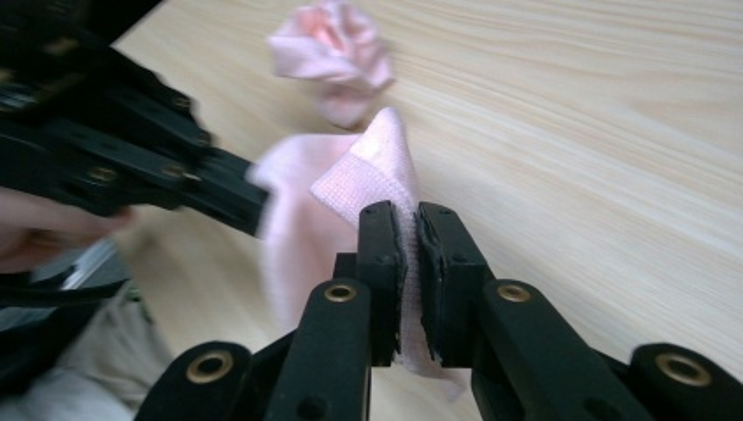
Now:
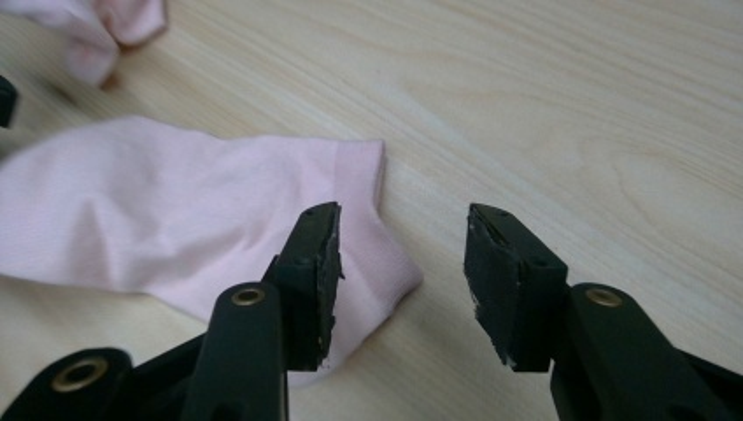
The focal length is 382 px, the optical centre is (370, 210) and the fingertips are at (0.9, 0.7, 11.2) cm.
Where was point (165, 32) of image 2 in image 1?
[393, 83]
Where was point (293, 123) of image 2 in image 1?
[526, 145]
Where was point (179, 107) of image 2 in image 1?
[416, 139]
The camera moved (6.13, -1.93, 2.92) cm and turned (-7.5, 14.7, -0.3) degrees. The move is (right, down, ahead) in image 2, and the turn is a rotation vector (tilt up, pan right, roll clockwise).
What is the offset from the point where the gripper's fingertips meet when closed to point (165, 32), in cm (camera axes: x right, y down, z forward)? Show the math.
Match in image 1: (393, 83)
Lens distortion: small
Corrected for the turn = (393, 83) rotated by (7.5, -14.7, 0.3) degrees = (293, 21)
Disparity in x = 293 − 165 = 128 px
Pixels from centre = 293 − 370 = -77 px
Depth = (focal length × move right − pixels from centre × move ahead) / disparity = (382 × 6.13 − (-77) × 2.92) / 128 = (2341.66 − (-224.84)) / 128 = 2566.5 / 128 = 20.1 cm
Right of the camera ≈ -11.0 cm
Down from the camera ≈ -9.4 cm
Offset = (right, down, depth) − fingertips = (-11.0, -9.4, 20.1) − (0.9, 0.7, 11.2) = (-11.9, -10.1, 8.9) cm
Would closing now pinch that exact spot? no
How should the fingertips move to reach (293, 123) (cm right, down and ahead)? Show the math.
Match in image 1: (526, 145)
Lens distortion: small
Corrected for the turn = (526, 145) rotated by (7.5, -14.7, 0.3) degrees = (424, 99)
Disparity in x = 424 − 293 = 131 px
Pixels from centre = 424 − 370 = 54 px
Depth = (focal length × move right − pixels from centre × move ahead) / disparity = (382 × 6.13 − 54 × 2.92) / 131 = (2341.66 − 157.68) / 131 = 2183.98 / 131 = 16.7 cm
Right of the camera = (x − centre x) × depth / focal length = (293 − 370) × 16.7 / 382 = -3.4 cm
Down from the camera = (y − centre y) × depth / focal length = (123 − 210) × 16.7 / 382 = -3.8 cm
Offset = (right, down, depth) − fingertips = (-3.4, -3.8, 16.7) − (0.9, 0.7, 11.2) = (-4.3, -4.5, 5.5) cm
Would closing now pinch that exact spot? no
